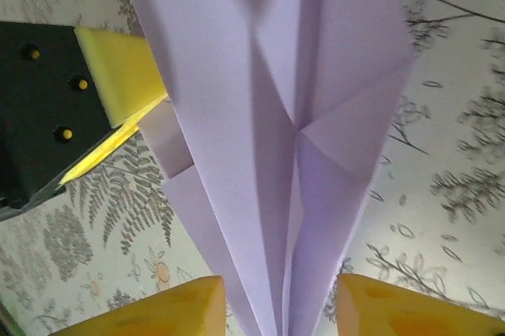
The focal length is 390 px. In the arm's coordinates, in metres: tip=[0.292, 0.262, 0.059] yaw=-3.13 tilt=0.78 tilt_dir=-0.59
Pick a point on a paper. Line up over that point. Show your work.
Paper: pixel (318, 81)
Spot straight below the gripper: (366, 248)
Gap right in the image ≈ -0.010 m
Gap up in the image ≈ 0.055 m
Image right, in the arm's axes = (cos(yaw), sin(yaw)) = (cos(-3.13), sin(-3.13)) = (-1.000, -0.012)
Image up, in the arm's axes = (-sin(yaw), cos(yaw)) = (0.012, -1.000)
Move = gap right · image right + gap up · image up = -0.010 · (-1.000, -0.012) + 0.055 · (0.012, -1.000) = (0.011, -0.055) m
Goal = tip + move = (0.292, 0.262) + (0.011, -0.055) = (0.303, 0.207) m
Length of the move = √(0.011² + (-0.055)²) = 0.056 m
Lined up already (within 0.02 m)? 0.056 ≥ 0.02, so no
